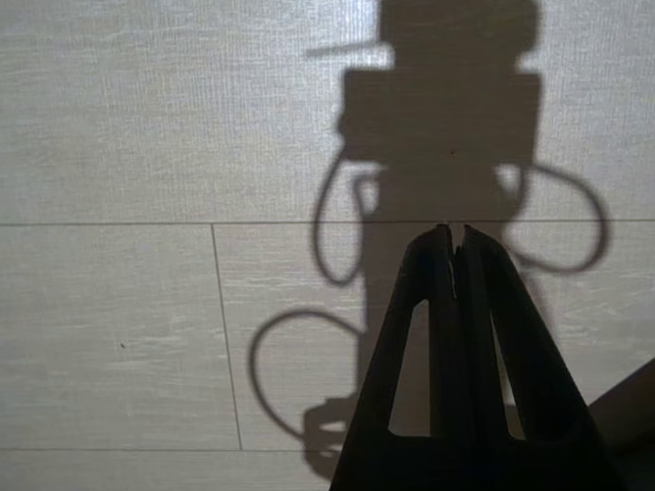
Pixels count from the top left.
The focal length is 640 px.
From the viewpoint of this photo, the spot at x=305, y=400 is 0.504 m away.
From the lens, the spot at x=653, y=73 is about 0.392 m away.
The depth of the spot at x=39, y=163 is 0.461 m.
From the look of it, the spot at x=366, y=179 is 0.437 m from the camera.
The spot at x=357, y=173 has a depth from the camera of 0.437 m.
The spot at x=577, y=177 sits 0.421 m from the camera.
